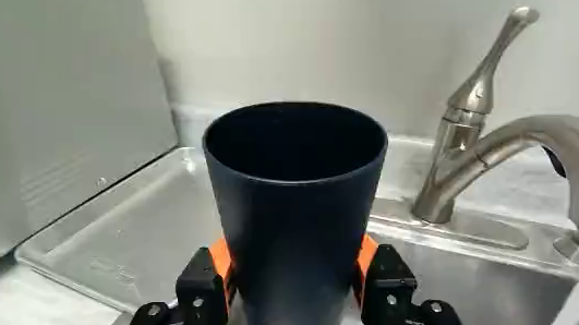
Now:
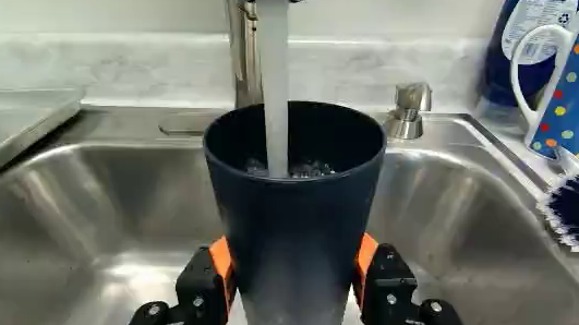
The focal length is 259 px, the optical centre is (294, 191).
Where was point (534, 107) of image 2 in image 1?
out of view
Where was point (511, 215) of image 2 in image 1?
out of view
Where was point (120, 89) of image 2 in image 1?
hidden
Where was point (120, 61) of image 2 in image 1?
hidden
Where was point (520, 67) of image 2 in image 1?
out of view
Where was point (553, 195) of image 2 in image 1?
out of view
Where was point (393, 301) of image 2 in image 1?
on the gripper
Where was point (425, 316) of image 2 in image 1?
on the gripper
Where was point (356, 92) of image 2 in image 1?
[521, 200]
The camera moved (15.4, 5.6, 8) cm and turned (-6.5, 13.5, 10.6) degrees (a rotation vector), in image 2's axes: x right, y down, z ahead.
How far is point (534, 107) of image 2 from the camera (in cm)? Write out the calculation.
Match in image 1: out of view, so can't triangulate
Depth ≈ 30.8 cm
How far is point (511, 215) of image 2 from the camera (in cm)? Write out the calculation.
Match in image 1: out of view, so can't triangulate
Depth ≈ 24.5 cm
